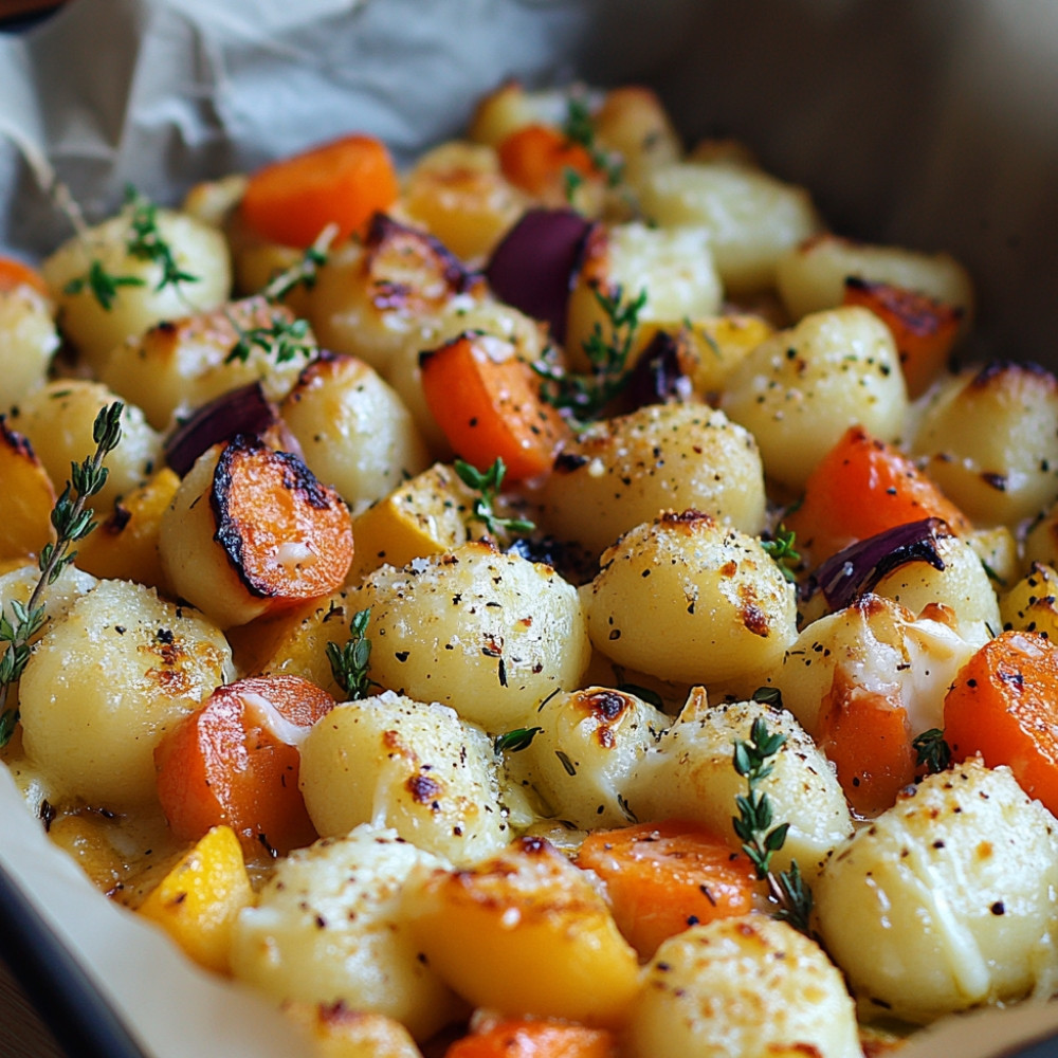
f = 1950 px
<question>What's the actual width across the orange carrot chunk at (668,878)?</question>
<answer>approximately 2.2cm</answer>
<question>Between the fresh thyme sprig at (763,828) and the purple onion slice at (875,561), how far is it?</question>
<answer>approximately 6.0cm</answer>
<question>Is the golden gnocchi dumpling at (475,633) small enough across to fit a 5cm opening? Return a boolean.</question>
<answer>true</answer>
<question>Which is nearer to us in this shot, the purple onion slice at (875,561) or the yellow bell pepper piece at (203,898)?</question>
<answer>the yellow bell pepper piece</answer>
